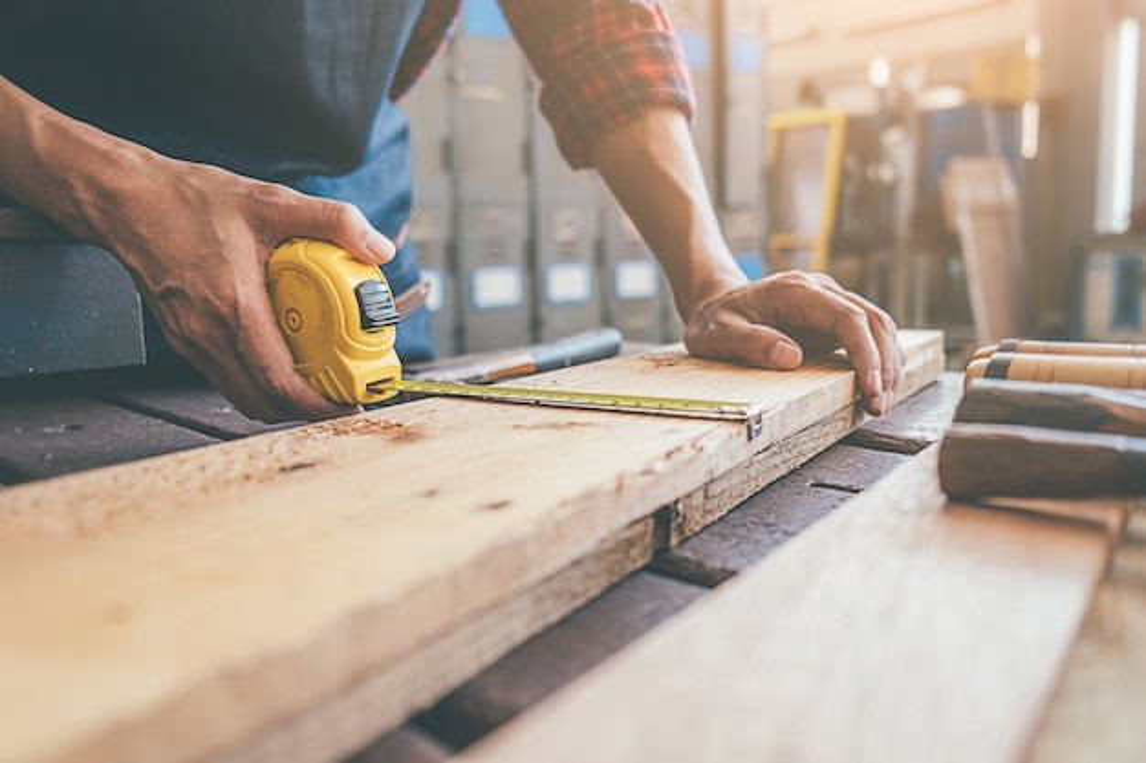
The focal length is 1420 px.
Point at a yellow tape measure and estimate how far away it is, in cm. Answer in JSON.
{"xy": [367, 359], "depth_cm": 66.4}
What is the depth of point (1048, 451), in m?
0.506
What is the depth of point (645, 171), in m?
0.865
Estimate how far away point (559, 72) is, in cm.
89.0
